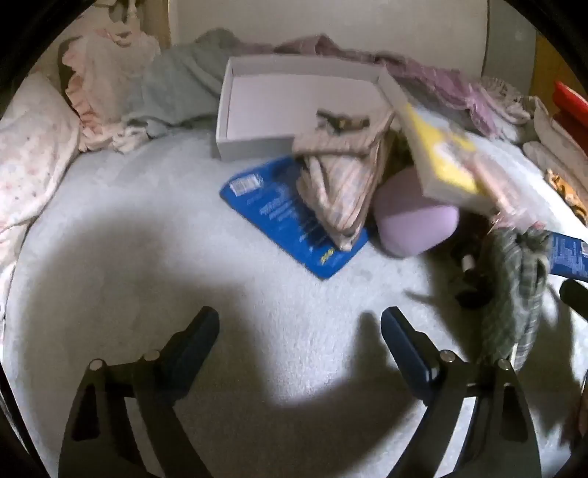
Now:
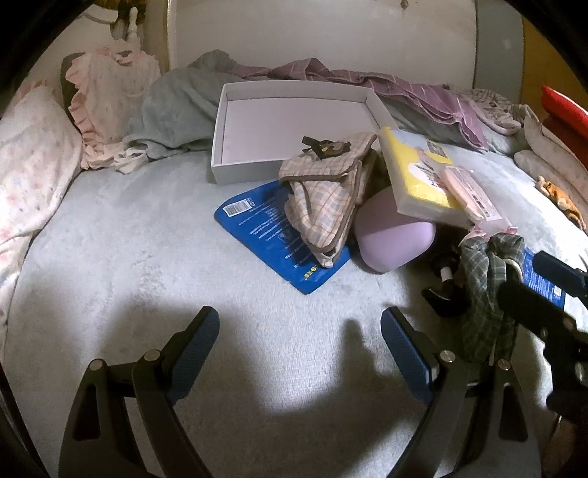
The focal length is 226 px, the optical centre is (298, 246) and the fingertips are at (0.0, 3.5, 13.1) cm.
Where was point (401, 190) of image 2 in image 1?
[427, 171]
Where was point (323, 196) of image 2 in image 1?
[343, 173]
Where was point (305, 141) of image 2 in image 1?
[319, 113]
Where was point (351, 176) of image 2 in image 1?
[373, 153]
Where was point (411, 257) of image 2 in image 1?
[434, 243]
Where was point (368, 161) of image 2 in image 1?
[387, 139]
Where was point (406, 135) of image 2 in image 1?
[428, 115]
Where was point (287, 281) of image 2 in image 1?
[302, 265]
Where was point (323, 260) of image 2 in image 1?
[342, 243]
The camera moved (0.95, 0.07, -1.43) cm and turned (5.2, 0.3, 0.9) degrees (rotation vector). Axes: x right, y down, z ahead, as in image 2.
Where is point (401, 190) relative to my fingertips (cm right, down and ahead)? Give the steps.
Same point in image 1: (427, 171)
Lens distortion: too large to triangulate
Depth by eye ≈ 13.0 cm
Right of the camera ≈ 6.5 cm
Down from the camera ≈ -3.6 cm
From the fingertips = (right, down, depth) - fingertips = (6.5, -3.6, 13.0) - (0.0, 3.5, 13.1) = (6.5, -7.1, -0.1) cm
Between the fingers? no
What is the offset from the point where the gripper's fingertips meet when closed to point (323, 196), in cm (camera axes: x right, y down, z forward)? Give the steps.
Same point in image 1: (343, 173)
Lens distortion: small
With the camera's turn undone = (343, 173) rotated by (-5.2, -0.3, -0.9) degrees = (340, 194)
Disparity in x = 340 - 323 = 17 px
Pixels from centre = 340 - 298 = 42 px
Depth = (focal length × move right - pixels from centre × move ahead) / disparity = (226 × 0.95 - 42 × (-1.43)) / 17 = (214.7 - (-60.06)) / 17 = 274.76 / 17 = 16.2 cm
Right of the camera = (x - centre x) × depth / focal length = (323 - 298) × 16.2 / 226 = 1.8 cm
Down from the camera = (y - centre y) × depth / focal length = (196 - 246) × 16.2 / 226 = -3.6 cm
From the fingertips = (right, down, depth) - fingertips = (1.8, -3.6, 16.2) - (0.0, 3.5, 13.1) = (1.8, -7.1, 3.1) cm
Between the fingers? no
